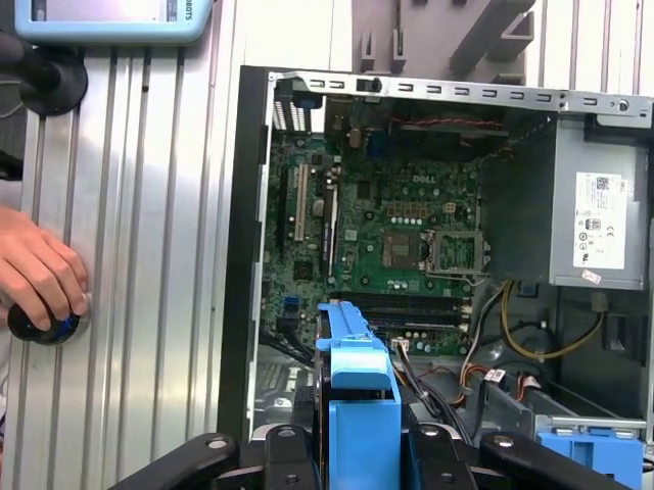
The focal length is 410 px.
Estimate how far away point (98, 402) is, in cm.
47.5
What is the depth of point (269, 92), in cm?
31.4
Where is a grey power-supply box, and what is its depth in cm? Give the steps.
Location: (604, 219)
Endpoints: (564, 118), (564, 285)
Span in the image = 285 − 118 = 167 px
Actual span ≈ 13.6 cm
Distance = focal length × actual span / span in the image = 410 × 13.6 / 167 = 33.4 cm
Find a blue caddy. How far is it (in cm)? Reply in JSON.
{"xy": [593, 451], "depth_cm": 31.2}
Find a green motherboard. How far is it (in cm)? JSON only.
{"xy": [400, 240], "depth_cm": 46.4}
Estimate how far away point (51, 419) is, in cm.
47.2
